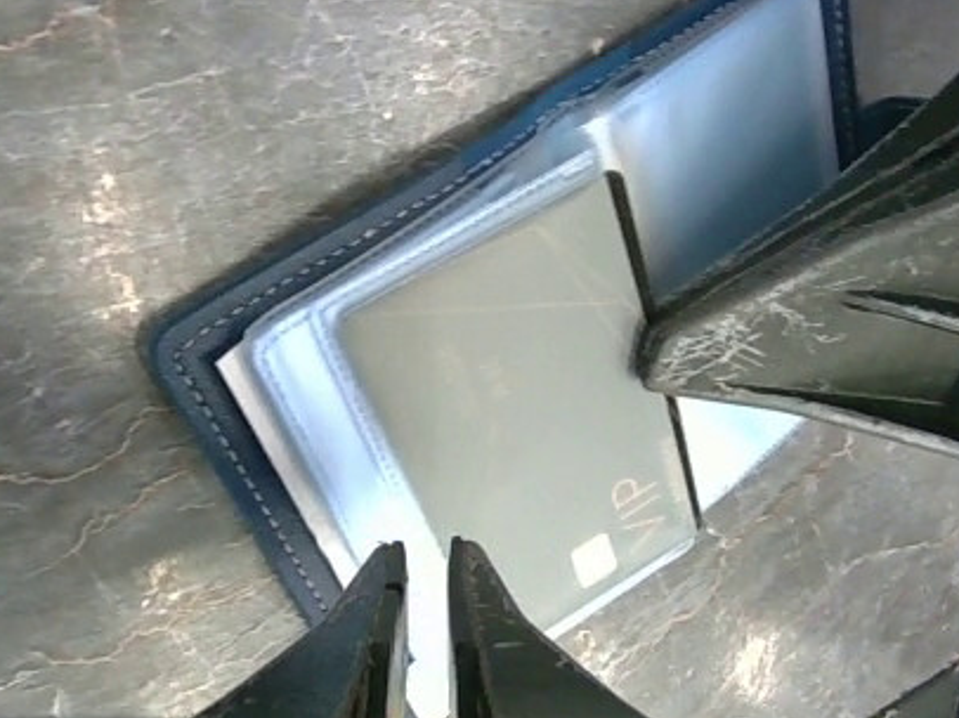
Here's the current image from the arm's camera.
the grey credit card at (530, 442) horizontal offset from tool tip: 2 cm right
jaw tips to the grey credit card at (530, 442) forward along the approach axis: 3 cm
